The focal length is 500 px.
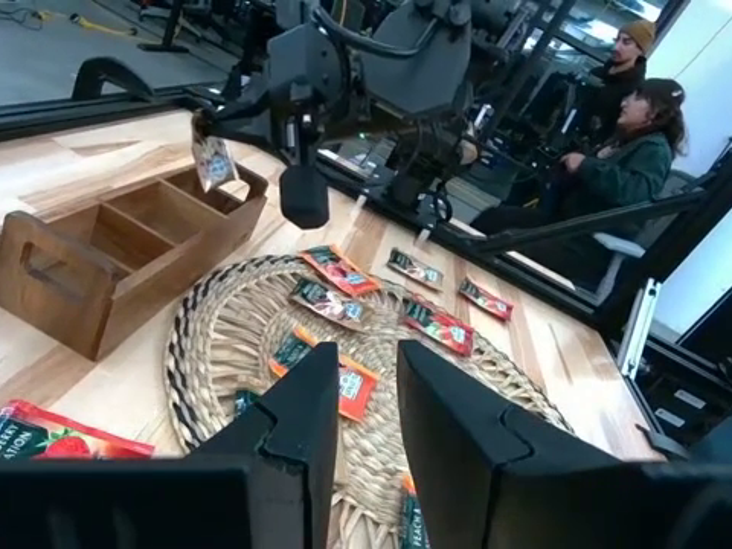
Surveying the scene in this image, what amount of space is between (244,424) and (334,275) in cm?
42.3

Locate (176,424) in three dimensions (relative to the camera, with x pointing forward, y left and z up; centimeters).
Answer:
(26.7, 10.6, -8.4)

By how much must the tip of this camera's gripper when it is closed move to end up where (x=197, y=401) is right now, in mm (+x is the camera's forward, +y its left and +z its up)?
(176, 101, -56)

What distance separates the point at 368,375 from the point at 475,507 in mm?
319

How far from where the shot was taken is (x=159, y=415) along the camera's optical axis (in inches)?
10.61

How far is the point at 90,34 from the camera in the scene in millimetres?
3659

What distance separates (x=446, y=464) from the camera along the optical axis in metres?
0.08

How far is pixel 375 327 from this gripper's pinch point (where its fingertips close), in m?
0.34

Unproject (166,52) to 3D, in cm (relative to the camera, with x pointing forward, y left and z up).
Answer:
(388.2, 161.3, 179.8)

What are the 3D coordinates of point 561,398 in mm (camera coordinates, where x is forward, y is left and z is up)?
(537, -206, -131)

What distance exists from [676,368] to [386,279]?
0.53 meters

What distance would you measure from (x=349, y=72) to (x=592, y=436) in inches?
16.31

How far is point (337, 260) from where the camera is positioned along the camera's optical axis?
52.3 cm

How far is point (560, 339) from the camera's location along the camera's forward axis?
679mm

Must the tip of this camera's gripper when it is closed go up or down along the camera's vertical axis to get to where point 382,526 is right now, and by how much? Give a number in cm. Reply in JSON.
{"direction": "down", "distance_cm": 12.3}

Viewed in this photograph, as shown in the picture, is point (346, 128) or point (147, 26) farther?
point (147, 26)

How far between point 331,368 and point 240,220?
36.4 centimetres

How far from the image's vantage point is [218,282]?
15.44 inches

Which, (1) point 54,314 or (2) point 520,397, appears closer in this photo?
(1) point 54,314

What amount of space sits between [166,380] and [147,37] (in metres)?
4.47

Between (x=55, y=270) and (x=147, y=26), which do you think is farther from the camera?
(x=147, y=26)

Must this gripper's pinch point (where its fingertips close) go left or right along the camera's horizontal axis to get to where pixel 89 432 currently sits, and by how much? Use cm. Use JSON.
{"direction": "left", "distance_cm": 14.1}

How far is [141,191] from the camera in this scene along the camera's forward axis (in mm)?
375

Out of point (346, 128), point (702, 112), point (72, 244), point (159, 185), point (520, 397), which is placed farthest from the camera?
point (702, 112)

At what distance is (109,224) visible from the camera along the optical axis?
0.34 metres

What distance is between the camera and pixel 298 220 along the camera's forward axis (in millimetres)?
373

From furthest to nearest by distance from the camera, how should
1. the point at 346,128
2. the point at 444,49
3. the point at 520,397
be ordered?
the point at 520,397 > the point at 346,128 > the point at 444,49
